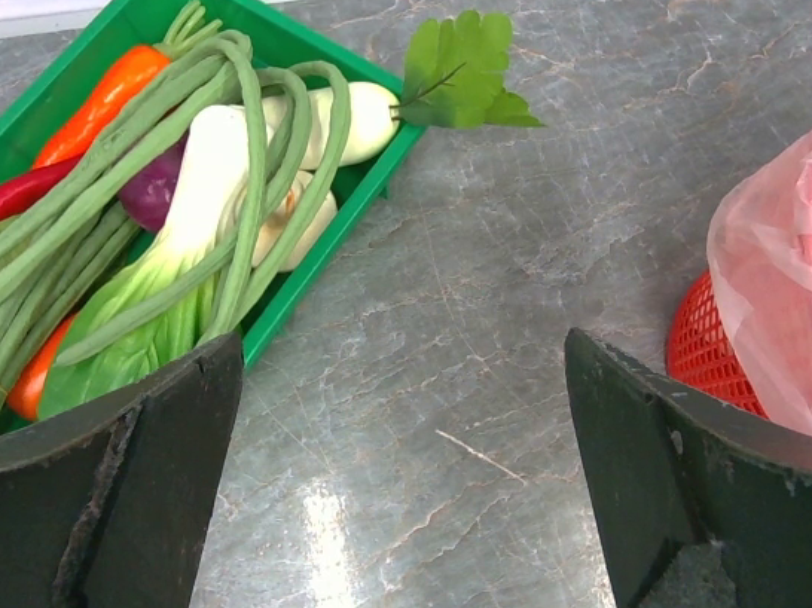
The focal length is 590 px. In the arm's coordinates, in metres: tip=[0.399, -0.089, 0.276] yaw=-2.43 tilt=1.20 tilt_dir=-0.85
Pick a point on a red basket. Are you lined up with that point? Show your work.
Red basket: pixel (701, 357)
Going straight down, the gripper lands at: (413, 428)
Offset right in the image ≈ 0.171 m
Offset up in the image ≈ 0.034 m
Image right, in the arm's axes = (cos(yaw), sin(yaw)) = (cos(-2.43), sin(-2.43)) = (-0.757, -0.653)
Image up, in the arm's axes = (-sin(yaw), cos(yaw)) = (0.653, -0.757)
Move = offset right * image right + offset up * image up = 0.171 * (-0.757, -0.653) + 0.034 * (0.653, -0.757) = (-0.107, -0.137) m
New position = tip + move = (0.399, -0.089) + (-0.107, -0.137) = (0.292, -0.226) m
Distance to move = sqrt((-0.107)^2 + (-0.137)^2) = 0.174 m
Lined up (within 0.02 m)? 0.174 >= 0.02, so no
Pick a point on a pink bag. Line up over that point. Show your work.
Pink bag: pixel (793, 235)
Going straight down, the gripper lands at: (413, 428)
Offset right in the image ≈ 0.140 m
Offset up in the image ≈ 0.050 m
Image right, in the arm's axes = (cos(yaw), sin(yaw)) = (cos(-2.43), sin(-2.43)) = (-0.757, -0.653)
Image up, in the arm's axes = (-sin(yaw), cos(yaw)) = (0.653, -0.757)
Move = offset right * image right + offset up * image up = 0.140 * (-0.757, -0.653) + 0.050 * (0.653, -0.757) = (-0.073, -0.129) m
New position = tip + move = (0.399, -0.089) + (-0.073, -0.129) = (0.326, -0.218) m
Distance to move = sqrt((-0.073)^2 + (-0.129)^2) = 0.148 m
Lined up before the move (within 0.02 m)? 0.148 >= 0.02, so no
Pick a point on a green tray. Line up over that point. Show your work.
Green tray: pixel (139, 15)
Going straight down, the gripper lands at: (413, 428)
Offset right in the image ≈ -0.203 m
Offset up in the image ≈ 0.294 m
Image right, in the arm's axes = (cos(yaw), sin(yaw)) = (cos(-2.43), sin(-2.43)) = (-0.757, -0.653)
Image up, in the arm's axes = (-sin(yaw), cos(yaw)) = (0.653, -0.757)
Move = offset right * image right + offset up * image up = -0.203 * (-0.757, -0.653) + 0.294 * (0.653, -0.757) = (0.346, -0.090) m
New position = tip + move = (0.399, -0.089) + (0.346, -0.090) = (0.745, -0.179) m
Distance to move = sqrt(0.346^2 + (-0.090)^2) = 0.358 m
Lined up before the move (within 0.02 m)? 0.358 >= 0.02, so no
